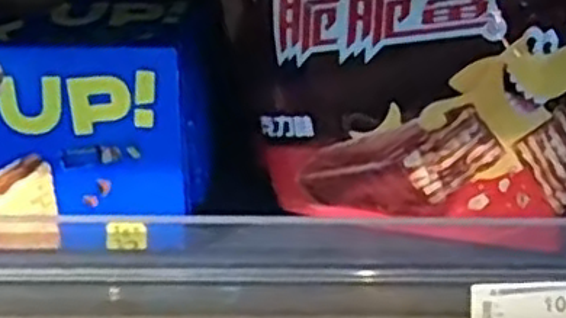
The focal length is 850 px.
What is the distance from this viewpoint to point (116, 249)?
457 millimetres

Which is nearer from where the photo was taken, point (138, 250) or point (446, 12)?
point (446, 12)

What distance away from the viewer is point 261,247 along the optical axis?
457mm

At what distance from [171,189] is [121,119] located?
43 mm

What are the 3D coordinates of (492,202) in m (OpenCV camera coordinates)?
(0.108, 0.023, 0.433)

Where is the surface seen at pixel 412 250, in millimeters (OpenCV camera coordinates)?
(69, 48, 447)

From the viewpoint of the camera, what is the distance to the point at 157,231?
453 mm

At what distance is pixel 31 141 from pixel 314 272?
0.520 ft

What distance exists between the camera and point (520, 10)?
0.39 metres

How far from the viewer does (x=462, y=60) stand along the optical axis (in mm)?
405

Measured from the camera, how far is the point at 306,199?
0.47 metres

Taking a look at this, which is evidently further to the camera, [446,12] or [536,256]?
[536,256]

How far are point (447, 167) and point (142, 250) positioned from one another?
0.539 ft

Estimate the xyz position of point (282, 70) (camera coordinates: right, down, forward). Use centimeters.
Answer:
(0.0, -4.6, 44.9)

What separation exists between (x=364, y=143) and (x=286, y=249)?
71 mm

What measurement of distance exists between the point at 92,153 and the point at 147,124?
0.03 meters

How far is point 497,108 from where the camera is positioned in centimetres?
40.7

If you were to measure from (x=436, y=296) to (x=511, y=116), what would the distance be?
0.356ft

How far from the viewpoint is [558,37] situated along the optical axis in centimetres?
38.8

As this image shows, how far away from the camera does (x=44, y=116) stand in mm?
442

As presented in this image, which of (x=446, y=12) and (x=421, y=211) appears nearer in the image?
(x=446, y=12)
